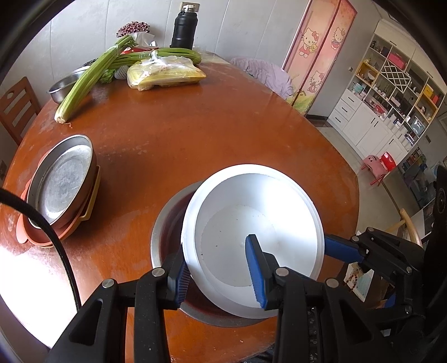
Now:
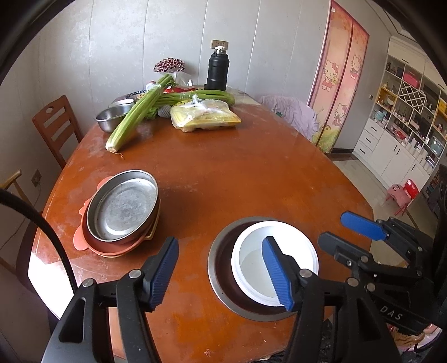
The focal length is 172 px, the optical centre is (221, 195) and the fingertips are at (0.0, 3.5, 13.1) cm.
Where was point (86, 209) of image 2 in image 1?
[26, 191]
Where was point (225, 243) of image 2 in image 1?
[178, 215]
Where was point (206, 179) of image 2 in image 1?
[158, 139]
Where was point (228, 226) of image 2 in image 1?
[180, 191]
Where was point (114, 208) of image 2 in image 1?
[53, 185]
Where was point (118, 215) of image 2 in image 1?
[56, 193]
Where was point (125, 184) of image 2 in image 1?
[66, 154]
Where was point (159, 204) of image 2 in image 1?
[97, 174]
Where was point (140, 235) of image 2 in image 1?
[75, 215]
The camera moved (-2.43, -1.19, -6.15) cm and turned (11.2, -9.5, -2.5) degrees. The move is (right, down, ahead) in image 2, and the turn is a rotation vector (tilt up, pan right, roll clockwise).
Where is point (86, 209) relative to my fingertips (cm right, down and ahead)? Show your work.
Match in image 1: (26, 191)
Lens distortion: too large to triangulate
Depth ≈ 22.4 cm
Right of the camera ≈ -23.0 cm
Down from the camera ≈ 2.3 cm
Offset = (right, down, depth) − fingertips = (-23.0, 2.3, 22.4) − (0.0, 3.5, 13.1) = (-23.0, -1.2, 9.3) cm
Between the fingers? no
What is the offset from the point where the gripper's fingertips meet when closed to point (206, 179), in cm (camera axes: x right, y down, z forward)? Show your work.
Match in image 1: (158, 139)
Lens distortion: too large to triangulate
Depth ≈ 35.3 cm
Right of the camera = (x − centre x) × depth ÷ focal length = (206 − 221) × 35.3 ÷ 172 = -3.1 cm
Down from the camera = (y − centre y) × depth ÷ focal length = (179 − 195) × 35.3 ÷ 172 = -3.3 cm
Offset = (right, down, depth) − fingertips = (-3.1, -3.3, 35.3) − (0.0, 3.5, 13.1) = (-3.1, -6.8, 22.2) cm
Between the fingers? no
